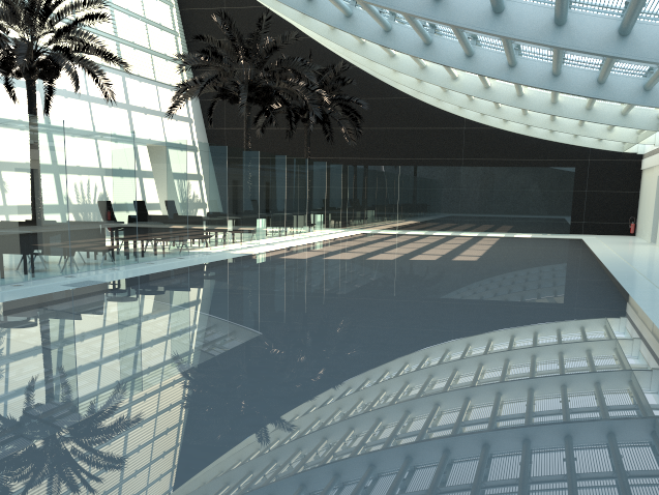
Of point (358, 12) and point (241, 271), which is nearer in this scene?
point (241, 271)

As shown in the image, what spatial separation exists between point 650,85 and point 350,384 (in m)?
14.2

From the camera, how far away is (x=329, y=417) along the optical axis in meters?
6.26

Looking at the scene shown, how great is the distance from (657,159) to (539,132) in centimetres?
664

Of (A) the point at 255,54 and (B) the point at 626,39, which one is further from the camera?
(A) the point at 255,54

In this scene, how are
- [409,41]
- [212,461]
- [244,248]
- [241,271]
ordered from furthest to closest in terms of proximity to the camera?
[244,248] → [409,41] → [241,271] → [212,461]

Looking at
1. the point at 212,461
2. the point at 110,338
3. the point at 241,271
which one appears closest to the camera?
the point at 212,461

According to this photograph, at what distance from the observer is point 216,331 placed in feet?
33.5

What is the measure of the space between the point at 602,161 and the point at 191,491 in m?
36.3

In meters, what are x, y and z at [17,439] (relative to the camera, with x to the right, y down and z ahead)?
(-1.97, 1.19, 5.52)

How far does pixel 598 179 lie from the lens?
38.6 metres

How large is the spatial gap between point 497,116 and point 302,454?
28779 millimetres

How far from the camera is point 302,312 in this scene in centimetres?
1208

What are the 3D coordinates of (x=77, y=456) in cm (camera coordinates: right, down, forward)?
(-150, 121, 519)

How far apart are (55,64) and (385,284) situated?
1168cm

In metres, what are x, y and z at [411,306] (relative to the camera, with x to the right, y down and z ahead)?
(1.17, 0.83, 13.01)

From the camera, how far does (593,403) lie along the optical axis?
22.7 ft

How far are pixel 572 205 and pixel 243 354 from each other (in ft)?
105

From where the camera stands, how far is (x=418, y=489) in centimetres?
471

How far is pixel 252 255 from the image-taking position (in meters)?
23.1

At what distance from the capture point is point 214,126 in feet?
138

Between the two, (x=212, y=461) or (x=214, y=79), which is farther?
(x=214, y=79)

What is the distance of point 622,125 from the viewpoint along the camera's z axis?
26.2 meters
